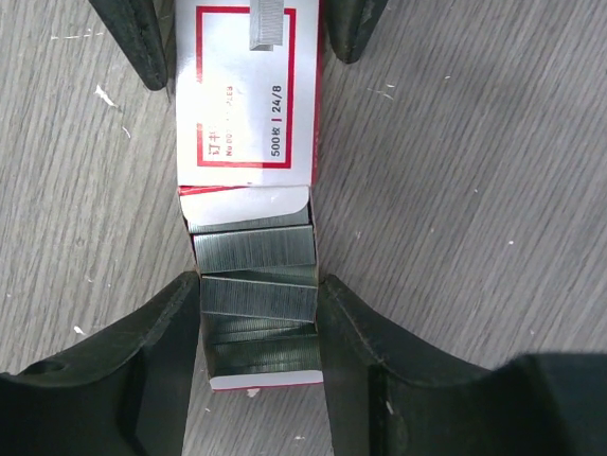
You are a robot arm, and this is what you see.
Of the two, the point at (x=160, y=375) and the point at (x=273, y=182), the one nearest the camera is the point at (x=160, y=375).
The range from the camera to the point at (x=581, y=80) is 0.141 m.
The direct distance between the point at (x=273, y=182) and the point at (x=51, y=79) works out to 0.075 m.
Along the camera's viewing axis, the point at (x=51, y=79) is 0.132 m out.
The z-distance from the camera to the point at (x=163, y=134) is 0.138 m.
